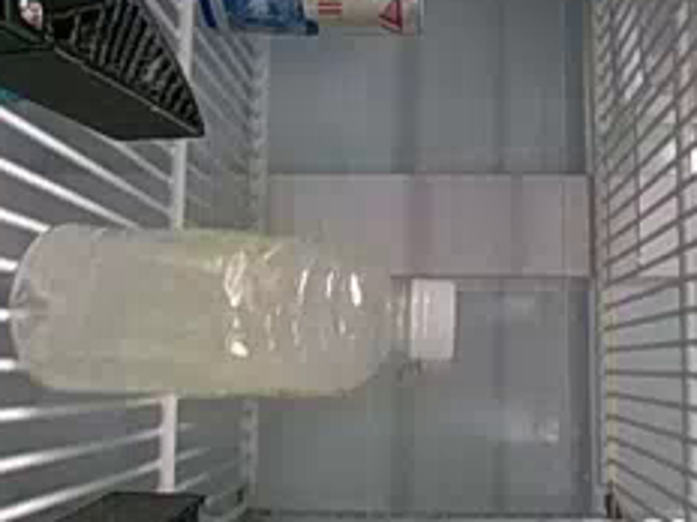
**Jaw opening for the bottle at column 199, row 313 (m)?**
0.056

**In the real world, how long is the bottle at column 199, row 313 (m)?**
0.151

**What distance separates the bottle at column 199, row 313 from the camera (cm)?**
21.3

